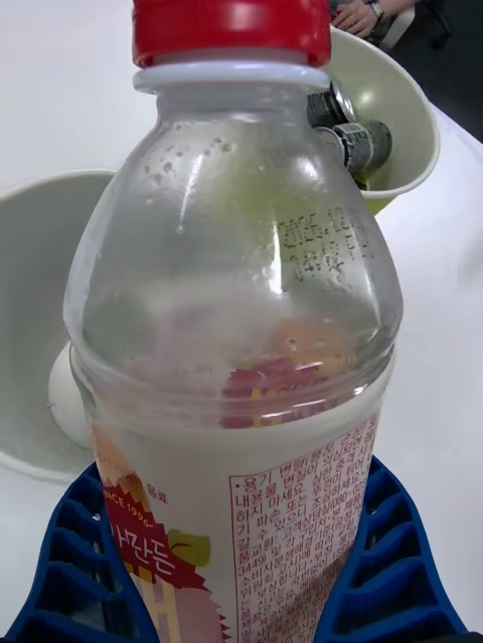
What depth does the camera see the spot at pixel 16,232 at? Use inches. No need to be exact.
Its depth is about 11 inches.

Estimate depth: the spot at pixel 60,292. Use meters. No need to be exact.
That's 0.36 meters.

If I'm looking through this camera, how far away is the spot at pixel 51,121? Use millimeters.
Estimated at 547 millimeters.

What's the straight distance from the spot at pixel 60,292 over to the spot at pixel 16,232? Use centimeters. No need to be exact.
Close to 9 centimeters.

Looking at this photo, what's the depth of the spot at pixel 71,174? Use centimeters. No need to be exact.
About 27 centimeters from the camera.

